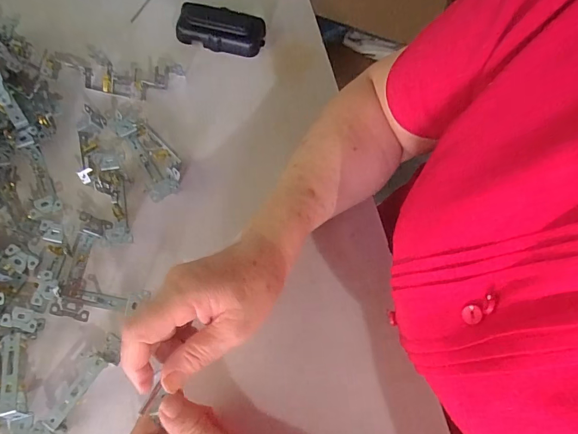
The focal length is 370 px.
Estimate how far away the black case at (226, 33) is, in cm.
46.2
